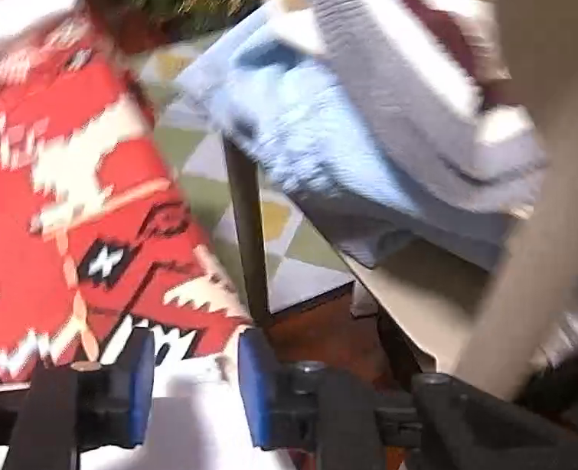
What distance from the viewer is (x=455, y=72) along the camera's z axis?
19.9cm

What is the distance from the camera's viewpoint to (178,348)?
19.7 cm

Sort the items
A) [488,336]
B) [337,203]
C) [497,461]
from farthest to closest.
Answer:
[337,203] > [488,336] > [497,461]

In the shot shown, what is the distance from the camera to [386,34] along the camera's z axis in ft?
0.685

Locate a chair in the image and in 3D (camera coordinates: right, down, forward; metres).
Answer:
[400, 297], at (0.060, 0.033, 0.301)

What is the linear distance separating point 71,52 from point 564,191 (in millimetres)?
323

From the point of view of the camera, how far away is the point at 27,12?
15.11 inches

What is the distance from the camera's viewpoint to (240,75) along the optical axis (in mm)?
312

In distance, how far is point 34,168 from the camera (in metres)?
0.271

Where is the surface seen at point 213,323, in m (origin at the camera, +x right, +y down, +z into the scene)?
(-0.027, 0.032, 0.204)

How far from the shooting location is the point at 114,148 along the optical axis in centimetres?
27.4

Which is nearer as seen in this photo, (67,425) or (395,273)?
(67,425)

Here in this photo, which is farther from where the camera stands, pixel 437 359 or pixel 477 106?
pixel 437 359

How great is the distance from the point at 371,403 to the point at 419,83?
5.66 inches

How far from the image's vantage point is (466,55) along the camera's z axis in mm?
203

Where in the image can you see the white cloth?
[208,458]

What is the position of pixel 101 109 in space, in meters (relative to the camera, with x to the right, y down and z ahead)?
(-0.103, -0.070, 0.298)

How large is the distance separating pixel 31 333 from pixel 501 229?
0.190m

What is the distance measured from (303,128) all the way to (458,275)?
0.389 feet
